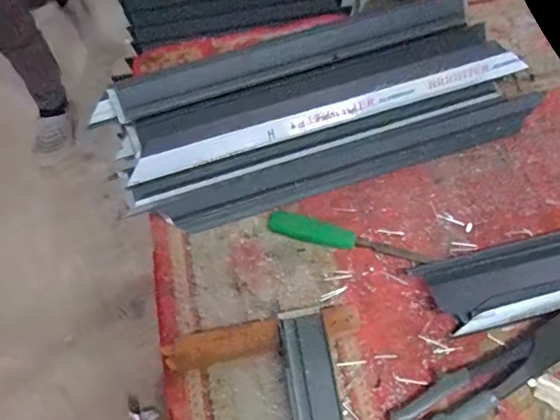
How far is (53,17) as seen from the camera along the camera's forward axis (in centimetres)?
166.1

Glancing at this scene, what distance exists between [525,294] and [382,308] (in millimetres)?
159

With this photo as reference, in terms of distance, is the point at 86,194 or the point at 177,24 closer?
the point at 177,24

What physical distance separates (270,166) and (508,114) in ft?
1.08

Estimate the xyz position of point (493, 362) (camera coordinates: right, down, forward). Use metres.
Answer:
(0.237, 0.169, 0.556)

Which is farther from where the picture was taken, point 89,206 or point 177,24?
point 89,206

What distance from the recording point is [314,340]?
0.54 meters

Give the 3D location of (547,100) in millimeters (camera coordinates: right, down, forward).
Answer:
(383, -157, 717)

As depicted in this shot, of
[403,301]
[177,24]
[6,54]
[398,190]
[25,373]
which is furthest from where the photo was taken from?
[6,54]

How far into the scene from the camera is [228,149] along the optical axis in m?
0.65

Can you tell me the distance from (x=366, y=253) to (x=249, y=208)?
0.16m

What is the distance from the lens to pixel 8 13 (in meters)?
1.60

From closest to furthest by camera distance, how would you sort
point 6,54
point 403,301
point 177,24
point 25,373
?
point 403,301
point 177,24
point 25,373
point 6,54

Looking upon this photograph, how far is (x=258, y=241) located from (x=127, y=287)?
896 mm

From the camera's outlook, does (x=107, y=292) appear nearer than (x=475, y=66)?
No

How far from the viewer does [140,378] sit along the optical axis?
1341 millimetres

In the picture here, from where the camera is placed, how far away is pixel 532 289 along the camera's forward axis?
560mm

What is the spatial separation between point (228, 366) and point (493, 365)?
0.29 m

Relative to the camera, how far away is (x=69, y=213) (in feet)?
5.70

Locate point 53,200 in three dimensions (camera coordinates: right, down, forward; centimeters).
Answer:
(-78.1, -3.3, 172.9)

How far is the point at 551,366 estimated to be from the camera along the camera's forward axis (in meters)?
0.56

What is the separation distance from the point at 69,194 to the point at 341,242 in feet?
4.39

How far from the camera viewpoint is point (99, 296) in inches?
55.70
